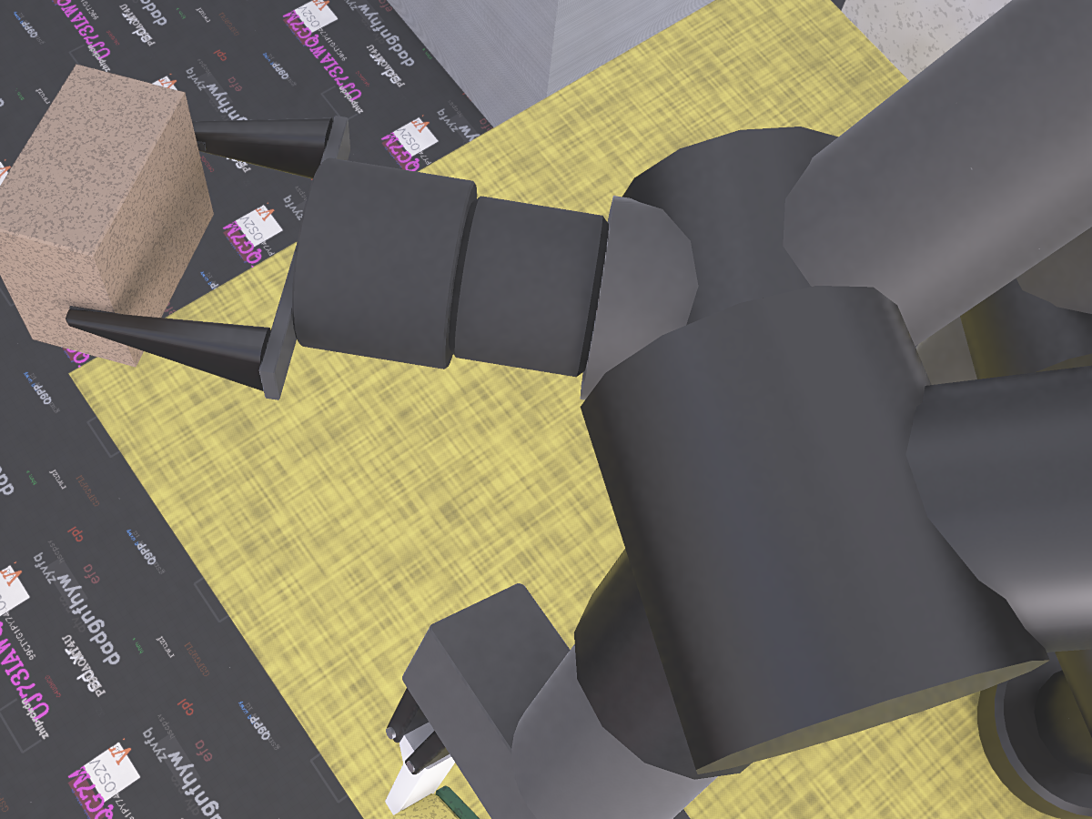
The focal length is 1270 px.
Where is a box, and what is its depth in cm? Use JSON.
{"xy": [102, 208], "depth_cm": 47.2}
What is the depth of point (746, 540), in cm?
26.9
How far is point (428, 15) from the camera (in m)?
1.991
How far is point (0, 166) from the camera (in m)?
1.935
